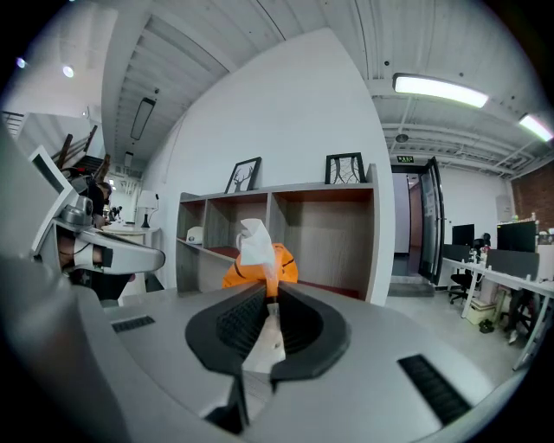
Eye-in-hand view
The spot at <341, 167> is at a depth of 0.354 metres.
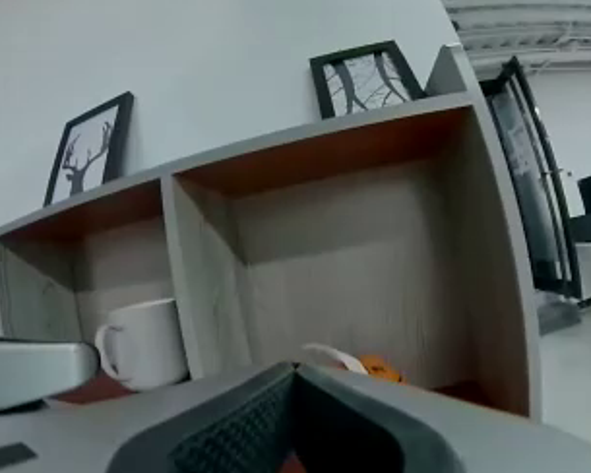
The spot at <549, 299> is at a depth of 2.240 metres.
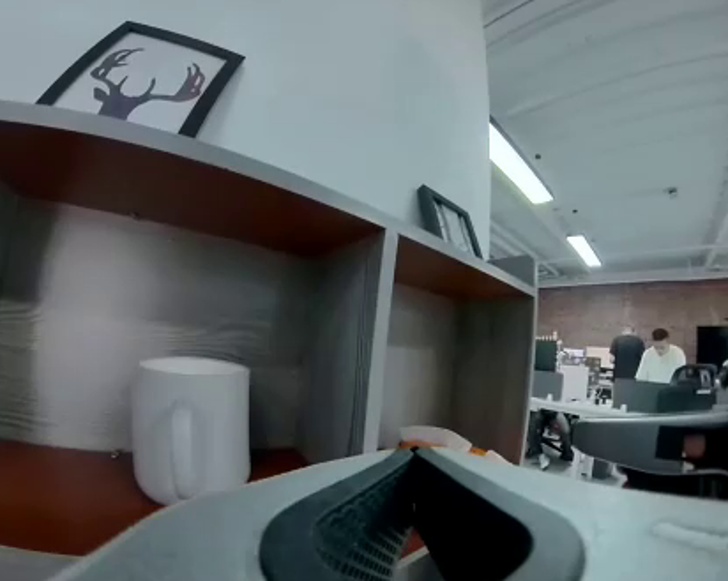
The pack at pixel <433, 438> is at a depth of 0.241 metres.
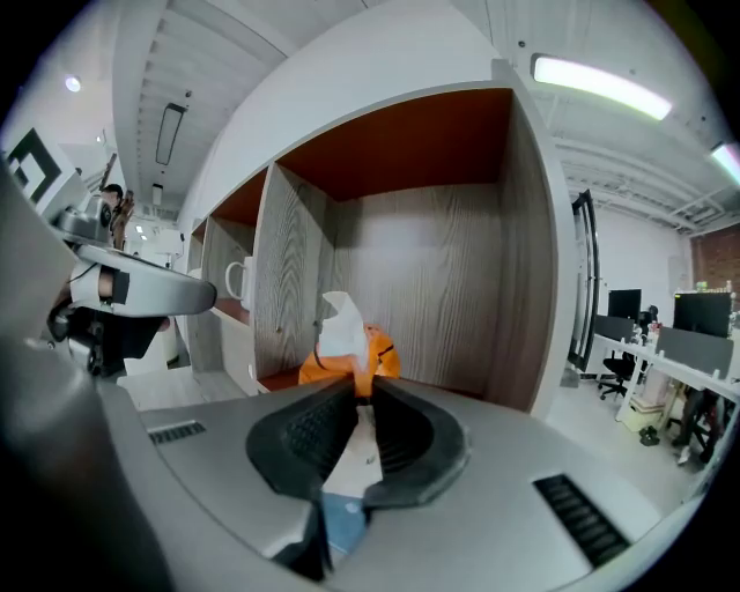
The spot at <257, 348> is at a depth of 0.177 metres.
